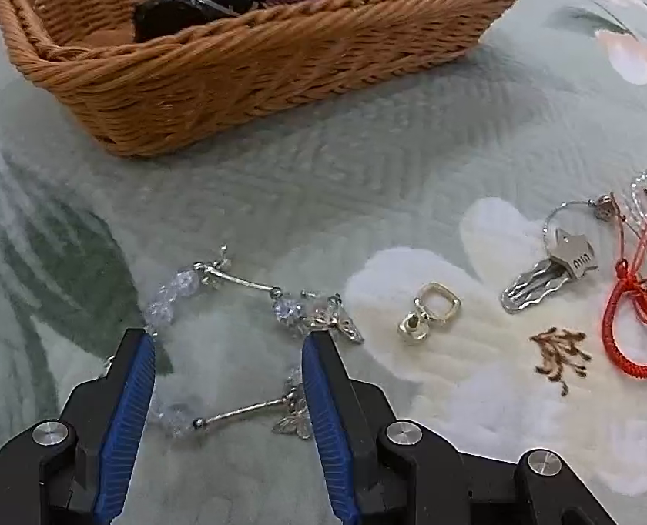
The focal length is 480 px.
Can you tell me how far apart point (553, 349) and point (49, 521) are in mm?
158

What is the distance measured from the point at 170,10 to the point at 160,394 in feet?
0.499

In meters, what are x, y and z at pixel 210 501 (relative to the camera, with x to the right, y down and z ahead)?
(-0.027, 0.064, 0.113)

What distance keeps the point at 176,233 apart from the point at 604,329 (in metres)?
0.168

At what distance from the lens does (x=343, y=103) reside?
227mm

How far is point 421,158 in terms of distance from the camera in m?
0.208

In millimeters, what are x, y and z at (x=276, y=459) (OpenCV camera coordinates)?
(-11, 54, 123)

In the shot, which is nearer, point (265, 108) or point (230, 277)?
point (230, 277)

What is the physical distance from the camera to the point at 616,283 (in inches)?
6.98

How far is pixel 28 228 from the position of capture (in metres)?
0.157

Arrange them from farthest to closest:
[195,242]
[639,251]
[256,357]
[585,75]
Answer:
[585,75] → [639,251] → [195,242] → [256,357]

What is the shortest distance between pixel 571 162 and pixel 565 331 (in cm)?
10.8

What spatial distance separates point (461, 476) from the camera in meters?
0.074

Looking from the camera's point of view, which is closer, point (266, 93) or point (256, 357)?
point (256, 357)

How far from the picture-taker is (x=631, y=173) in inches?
8.99

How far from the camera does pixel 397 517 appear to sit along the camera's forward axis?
72mm

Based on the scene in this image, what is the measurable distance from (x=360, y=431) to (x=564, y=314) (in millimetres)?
116

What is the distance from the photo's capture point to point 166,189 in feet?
0.585

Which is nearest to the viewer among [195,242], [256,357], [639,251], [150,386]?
[150,386]

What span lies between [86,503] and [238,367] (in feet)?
0.248

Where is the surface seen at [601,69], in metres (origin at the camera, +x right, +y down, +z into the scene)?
(0.233, -0.144, 0.314)

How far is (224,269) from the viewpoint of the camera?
0.159 metres

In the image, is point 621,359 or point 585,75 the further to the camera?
point 585,75
